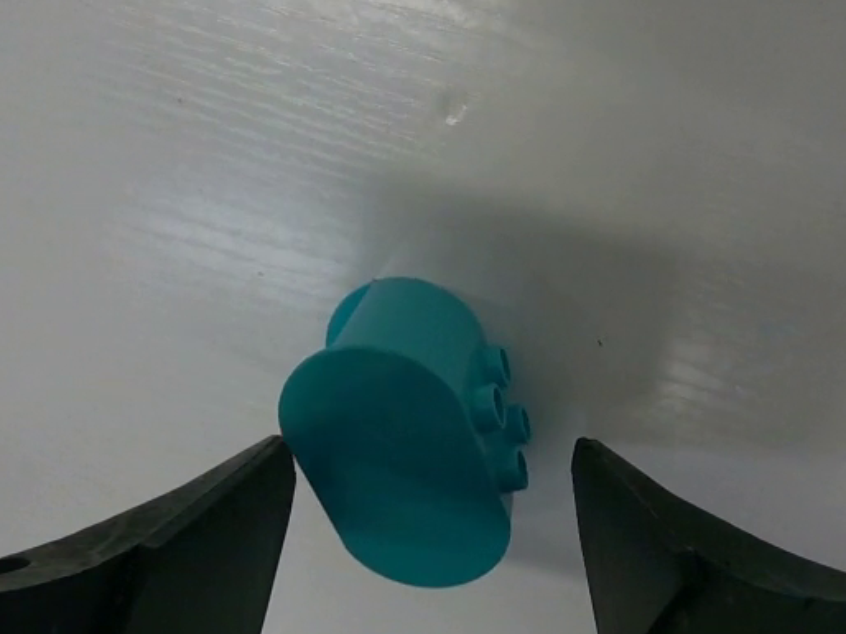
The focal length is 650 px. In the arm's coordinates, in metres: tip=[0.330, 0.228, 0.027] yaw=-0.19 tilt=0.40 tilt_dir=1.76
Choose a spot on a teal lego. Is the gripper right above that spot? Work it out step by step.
Teal lego: at (405, 437)
Going straight down, the gripper lands at: (430, 453)
Error right in the image ≈ 0.001 m
Error up in the image ≈ 0.018 m
Image right, in the arm's axes = (cos(yaw), sin(yaw)) = (cos(-0.19), sin(-0.19)) = (0.982, -0.189)
Image up, in the arm's axes = (-sin(yaw), cos(yaw)) = (0.189, 0.982)
Move = error right * image right + error up * image up = 0.001 * (0.982, -0.189) + 0.018 * (0.189, 0.982) = (0.004, 0.017) m
Goal = tip + move = (0.330, 0.228) + (0.004, 0.017) = (0.334, 0.245) m
Length of the move = sqrt(0.004^2 + 0.017^2) = 0.017 m
Lined up (within 0.02 m)? 0.017 < 0.02, so yes
